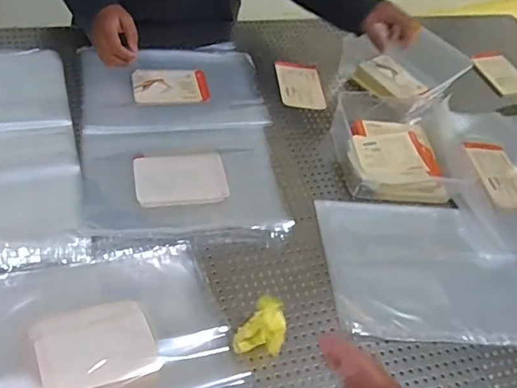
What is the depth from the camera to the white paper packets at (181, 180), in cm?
78.4
